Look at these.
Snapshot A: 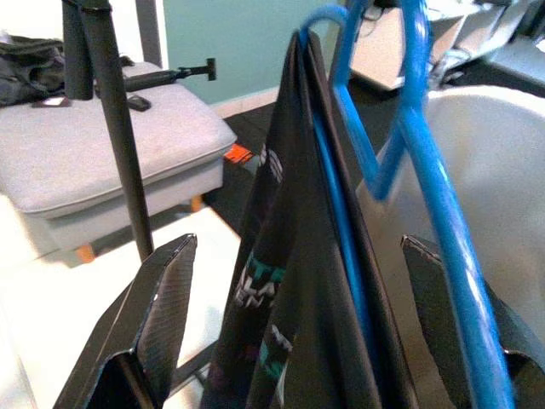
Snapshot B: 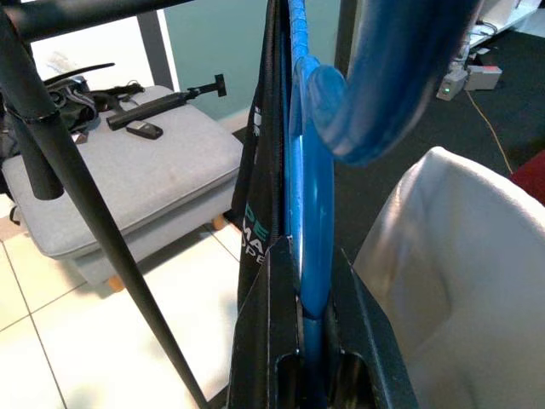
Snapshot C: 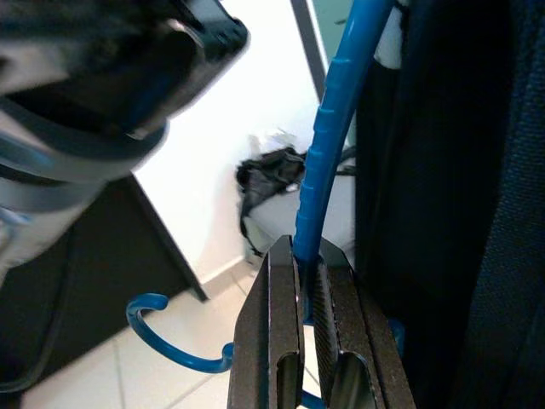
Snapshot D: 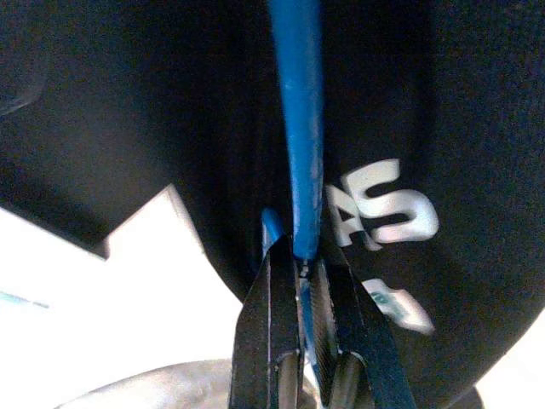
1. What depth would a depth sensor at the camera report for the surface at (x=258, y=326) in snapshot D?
Around 3 inches.
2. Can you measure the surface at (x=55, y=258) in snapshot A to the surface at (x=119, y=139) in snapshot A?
Around 34 inches.
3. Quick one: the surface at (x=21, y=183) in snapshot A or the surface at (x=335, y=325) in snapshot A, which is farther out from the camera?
The surface at (x=21, y=183) in snapshot A.
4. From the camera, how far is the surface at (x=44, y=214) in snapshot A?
Around 29 inches.
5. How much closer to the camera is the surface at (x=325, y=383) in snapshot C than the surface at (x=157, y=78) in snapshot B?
45 inches.
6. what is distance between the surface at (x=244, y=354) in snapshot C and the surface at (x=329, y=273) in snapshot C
Around 1 inch.
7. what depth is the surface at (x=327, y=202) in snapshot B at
Around 3 inches.
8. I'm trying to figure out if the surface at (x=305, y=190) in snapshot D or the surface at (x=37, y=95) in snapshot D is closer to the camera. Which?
The surface at (x=305, y=190) in snapshot D.
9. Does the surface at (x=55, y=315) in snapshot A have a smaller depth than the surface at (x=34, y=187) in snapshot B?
No.
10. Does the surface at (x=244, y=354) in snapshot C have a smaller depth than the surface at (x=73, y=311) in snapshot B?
Yes.
